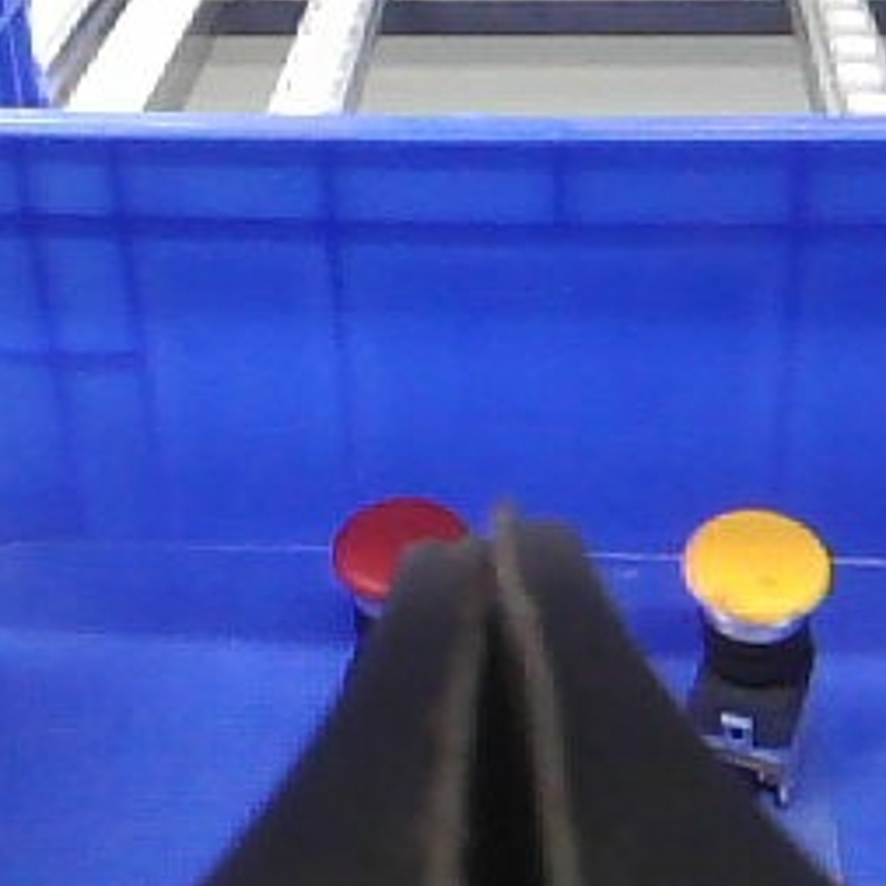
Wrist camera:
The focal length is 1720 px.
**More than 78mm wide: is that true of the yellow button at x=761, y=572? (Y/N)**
N

